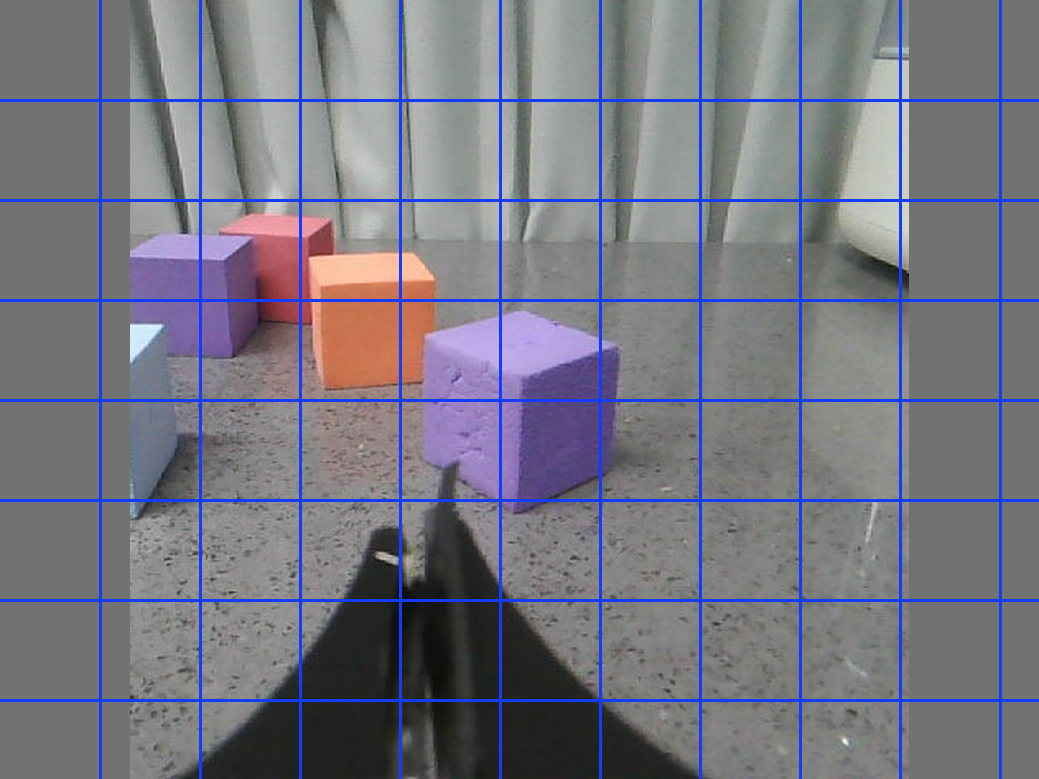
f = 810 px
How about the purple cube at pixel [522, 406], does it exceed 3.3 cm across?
Yes
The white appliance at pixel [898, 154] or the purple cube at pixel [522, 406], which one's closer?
The purple cube
